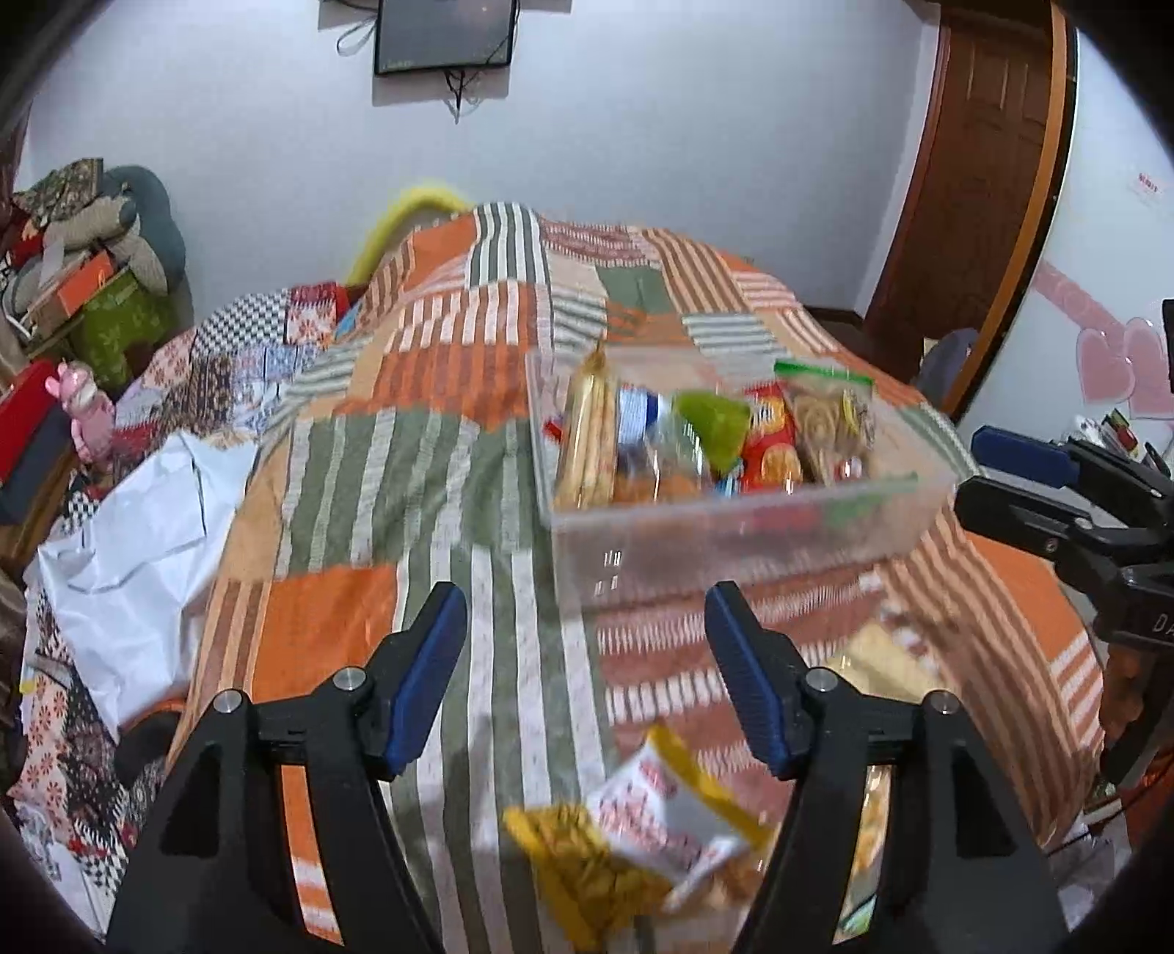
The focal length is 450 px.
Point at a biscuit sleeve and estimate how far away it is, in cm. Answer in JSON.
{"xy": [588, 434], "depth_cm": 20.8}
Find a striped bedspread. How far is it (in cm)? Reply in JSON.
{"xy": [441, 470], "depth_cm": 27.3}
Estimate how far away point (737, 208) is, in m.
1.483
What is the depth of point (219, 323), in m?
0.639
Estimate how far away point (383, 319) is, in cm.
50.6
